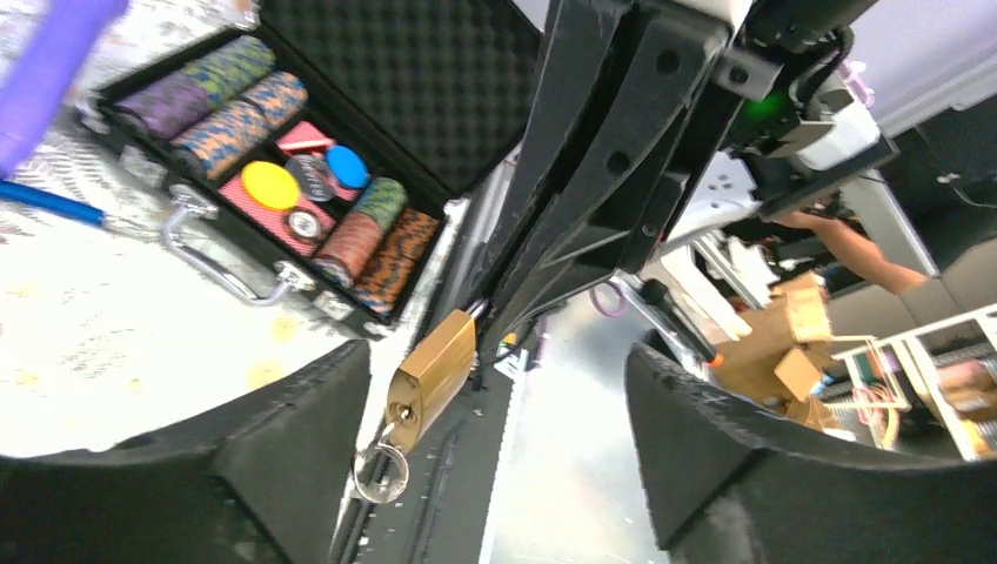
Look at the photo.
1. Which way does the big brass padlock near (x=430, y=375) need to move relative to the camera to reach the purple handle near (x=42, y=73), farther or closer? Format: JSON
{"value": "farther"}
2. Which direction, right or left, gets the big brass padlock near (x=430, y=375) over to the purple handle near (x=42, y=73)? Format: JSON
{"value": "left"}
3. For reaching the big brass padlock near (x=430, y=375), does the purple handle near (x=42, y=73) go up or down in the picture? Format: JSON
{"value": "down"}
